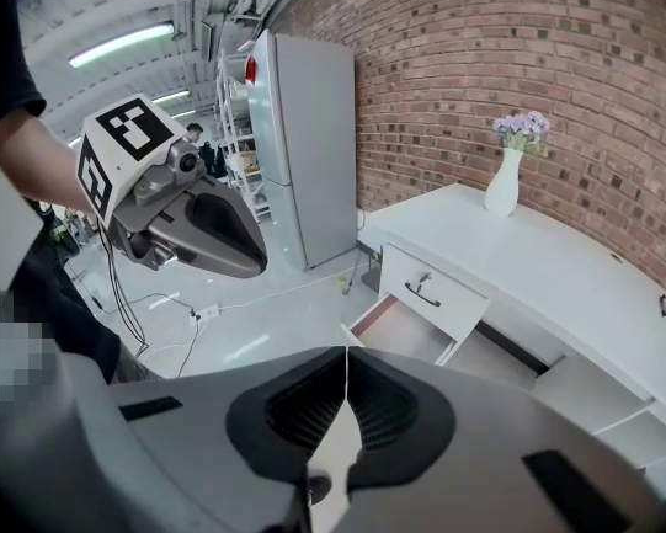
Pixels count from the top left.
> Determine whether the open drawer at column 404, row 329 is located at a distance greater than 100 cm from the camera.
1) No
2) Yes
1)
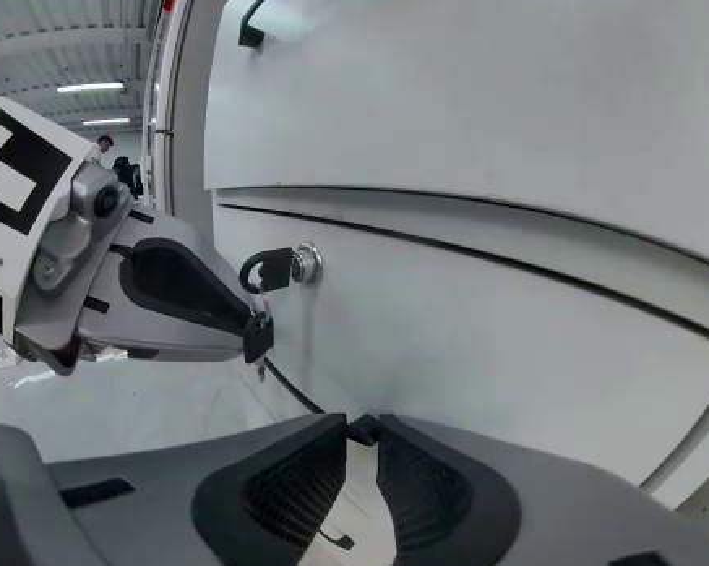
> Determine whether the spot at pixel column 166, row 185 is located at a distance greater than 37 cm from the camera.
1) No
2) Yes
2)
